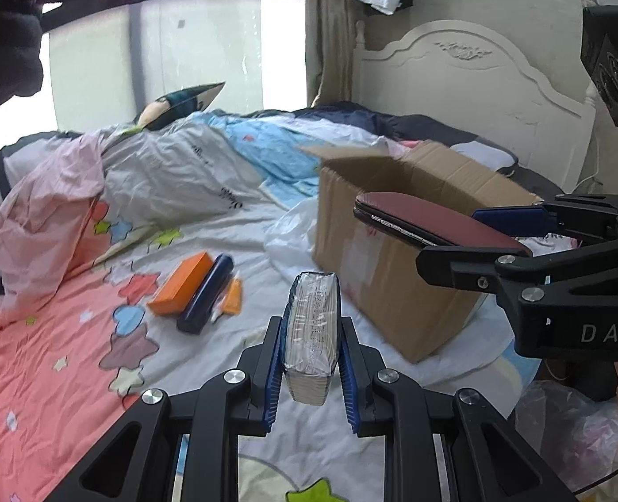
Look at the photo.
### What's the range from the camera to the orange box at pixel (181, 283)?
0.331 m

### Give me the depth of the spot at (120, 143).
0.498 m

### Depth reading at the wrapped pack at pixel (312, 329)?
0.098 m

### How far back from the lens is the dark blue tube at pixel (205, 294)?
0.345 m

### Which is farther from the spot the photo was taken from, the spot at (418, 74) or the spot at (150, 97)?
The spot at (418, 74)

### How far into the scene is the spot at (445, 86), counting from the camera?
1.105 m

